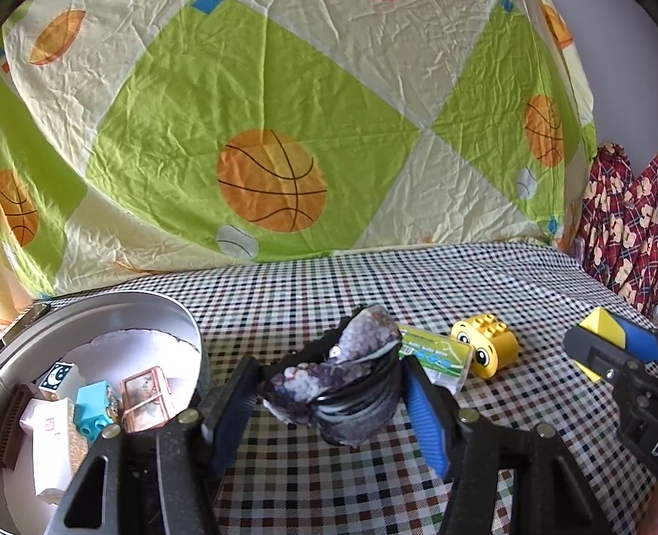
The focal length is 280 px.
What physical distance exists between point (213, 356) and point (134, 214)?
285 mm

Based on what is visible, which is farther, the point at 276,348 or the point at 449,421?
the point at 276,348

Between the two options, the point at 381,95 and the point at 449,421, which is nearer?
the point at 449,421

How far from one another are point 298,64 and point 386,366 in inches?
15.36

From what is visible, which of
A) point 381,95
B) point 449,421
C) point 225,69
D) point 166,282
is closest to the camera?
point 449,421

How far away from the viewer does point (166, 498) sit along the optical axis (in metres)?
0.04

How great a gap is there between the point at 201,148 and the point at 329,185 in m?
0.19

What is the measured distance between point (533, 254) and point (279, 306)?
0.46m

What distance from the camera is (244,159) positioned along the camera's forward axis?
1.174 ft

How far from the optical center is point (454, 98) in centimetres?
37.0

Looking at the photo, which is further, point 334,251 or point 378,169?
point 334,251

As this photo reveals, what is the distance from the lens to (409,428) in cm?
16.7

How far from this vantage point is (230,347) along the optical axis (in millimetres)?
257

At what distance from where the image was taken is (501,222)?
1.545ft

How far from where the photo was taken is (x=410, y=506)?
4.41 inches

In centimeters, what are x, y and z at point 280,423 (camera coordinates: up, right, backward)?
(-11.1, -3.5, -17.6)

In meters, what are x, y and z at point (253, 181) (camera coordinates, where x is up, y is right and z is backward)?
(0.123, -0.106, -0.373)

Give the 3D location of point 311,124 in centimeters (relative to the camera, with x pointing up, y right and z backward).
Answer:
(20.0, -2.5, -35.6)

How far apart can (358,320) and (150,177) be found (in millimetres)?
381

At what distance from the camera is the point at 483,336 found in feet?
0.66

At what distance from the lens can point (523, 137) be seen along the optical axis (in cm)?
41.3

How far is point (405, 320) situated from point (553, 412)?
0.18 m

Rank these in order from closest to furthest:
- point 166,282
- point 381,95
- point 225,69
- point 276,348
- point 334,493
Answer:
1. point 334,493
2. point 276,348
3. point 225,69
4. point 381,95
5. point 166,282
